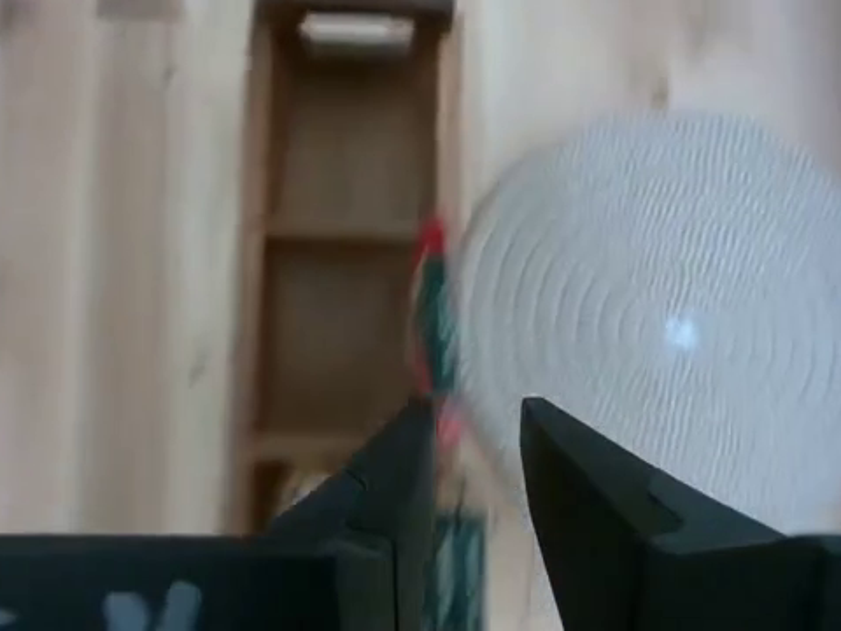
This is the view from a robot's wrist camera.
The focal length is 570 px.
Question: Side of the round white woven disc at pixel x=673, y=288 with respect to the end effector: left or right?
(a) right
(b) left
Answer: a

